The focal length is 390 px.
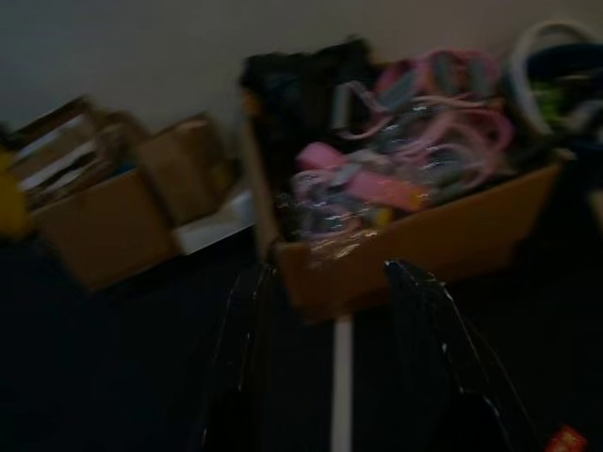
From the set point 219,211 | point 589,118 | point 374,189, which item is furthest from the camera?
point 219,211

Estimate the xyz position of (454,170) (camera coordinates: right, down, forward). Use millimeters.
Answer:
(240, -88, 620)

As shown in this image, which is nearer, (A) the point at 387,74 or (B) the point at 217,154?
(A) the point at 387,74

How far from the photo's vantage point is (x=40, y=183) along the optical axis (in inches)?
32.53

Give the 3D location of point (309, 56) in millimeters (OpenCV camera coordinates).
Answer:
(9, -339, 778)

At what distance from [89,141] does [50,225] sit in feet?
0.687

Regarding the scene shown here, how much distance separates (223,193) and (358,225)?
46.7 cm

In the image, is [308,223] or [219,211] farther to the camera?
[219,211]

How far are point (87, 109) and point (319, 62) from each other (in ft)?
1.833

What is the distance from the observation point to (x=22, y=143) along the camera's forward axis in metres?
0.900

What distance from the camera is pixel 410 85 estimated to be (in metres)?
0.662

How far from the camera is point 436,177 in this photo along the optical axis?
2.041 ft

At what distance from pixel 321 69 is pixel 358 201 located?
333mm

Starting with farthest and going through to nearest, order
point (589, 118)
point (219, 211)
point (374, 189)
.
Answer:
point (219, 211) → point (589, 118) → point (374, 189)

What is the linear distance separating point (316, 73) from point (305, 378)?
0.617 m

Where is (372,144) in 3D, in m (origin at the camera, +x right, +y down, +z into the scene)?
(0.124, -0.149, 0.711)

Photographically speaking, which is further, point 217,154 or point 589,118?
point 217,154

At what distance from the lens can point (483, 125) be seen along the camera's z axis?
0.698m

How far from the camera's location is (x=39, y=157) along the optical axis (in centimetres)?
82.6

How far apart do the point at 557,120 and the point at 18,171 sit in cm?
108.5

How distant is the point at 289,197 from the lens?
0.675 m

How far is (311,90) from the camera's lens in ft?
2.397

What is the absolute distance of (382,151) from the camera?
0.696m
